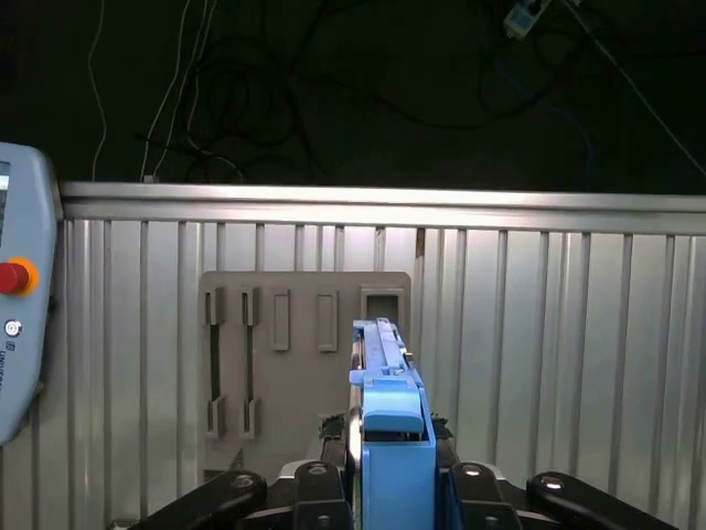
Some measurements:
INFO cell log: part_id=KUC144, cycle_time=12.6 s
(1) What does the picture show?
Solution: It shows a gripper holding a light-blue part over a ribbed metal table with a grey slotted plate on it.
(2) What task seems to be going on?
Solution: The gripper seems to be holding a blue part near a grey holder plate, perhaps to place it there or after taking it out.
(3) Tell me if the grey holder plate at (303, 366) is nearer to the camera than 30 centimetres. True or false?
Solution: False.
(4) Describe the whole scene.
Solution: A black gripper holds a light-blue plastic part above a ribbed metal table, with a grey plate with slots and raised blocks lying on the table. At the left edge is part of a blue-grey control panel with a red button. Beyond the table is a dark area with loose cables.
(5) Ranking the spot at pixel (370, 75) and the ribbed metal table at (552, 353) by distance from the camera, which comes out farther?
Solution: The spot at pixel (370, 75).
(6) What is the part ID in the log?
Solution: The part ID is KUC144.
